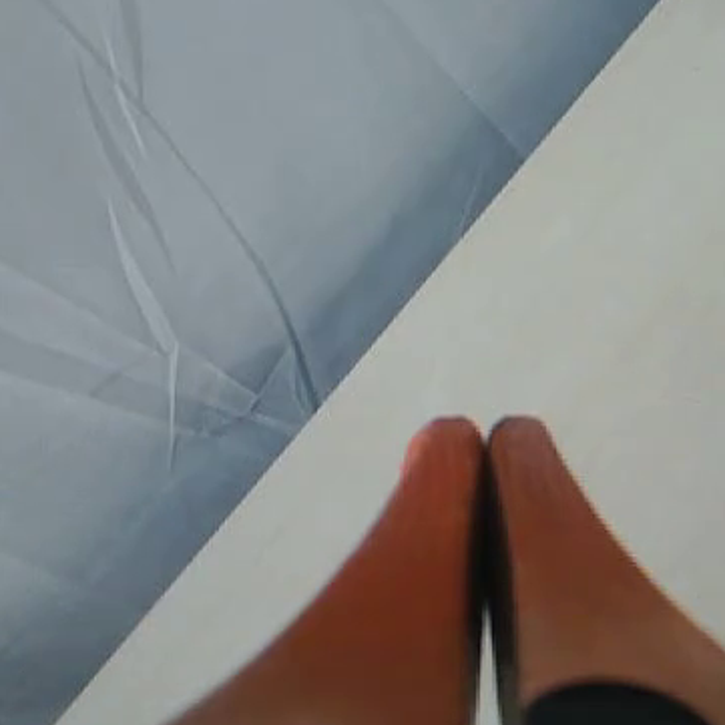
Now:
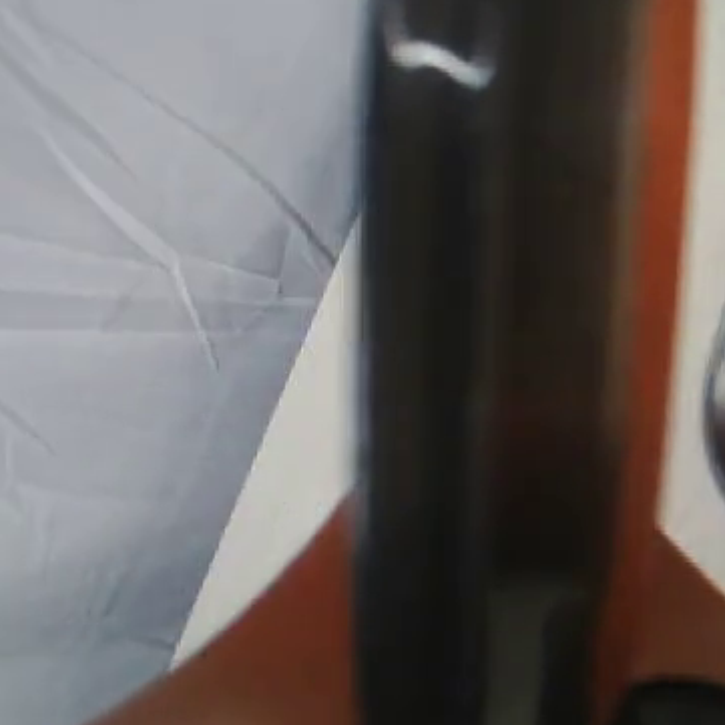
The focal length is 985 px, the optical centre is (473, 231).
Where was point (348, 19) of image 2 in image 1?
[401, 180]
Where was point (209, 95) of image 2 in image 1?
[265, 211]
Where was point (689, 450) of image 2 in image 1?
hidden
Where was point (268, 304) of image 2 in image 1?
[240, 415]
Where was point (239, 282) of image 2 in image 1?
[224, 388]
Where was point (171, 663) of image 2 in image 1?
out of view
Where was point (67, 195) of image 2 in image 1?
[109, 265]
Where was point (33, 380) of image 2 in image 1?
[4, 430]
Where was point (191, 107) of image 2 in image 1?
[246, 217]
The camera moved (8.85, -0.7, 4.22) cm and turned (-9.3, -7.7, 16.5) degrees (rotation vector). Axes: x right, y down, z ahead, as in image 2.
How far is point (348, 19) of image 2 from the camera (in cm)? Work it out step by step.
Same point in image 1: (401, 180)
Lens distortion: small
Corrected for the turn = (401, 180) rotated by (9.3, 7.7, -16.5) degrees = (497, 23)
Disparity in x = 497 − 348 = 149 px
Pixels from centre = 497 − 473 = 24 px
Depth = (focal length × move right − pixels from centre × move ahead) ÷ disparity = (985 × 8.85 − 24 × 4.22) ÷ 149 = (8717.25 − 101.28) ÷ 149 = 8615.97 ÷ 149 = 57.8 cm
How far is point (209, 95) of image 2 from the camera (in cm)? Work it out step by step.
Same point in image 1: (265, 211)
Lens distortion: small
Corrected for the turn = (265, 211) rotated by (9.3, 7.7, -16.5) degrees = (377, 94)
Disparity in x = 377 − 209 = 168 px
Pixels from centre = 377 − 473 = -96 px
Depth = (focal length × move right − pixels from centre × move ahead) ÷ disparity = (985 × 8.85 − (-96) × 4.22) ÷ 168 = (8717.25 − (-405.12)) ÷ 168 = 9122.37 ÷ 168 = 54.3 cm
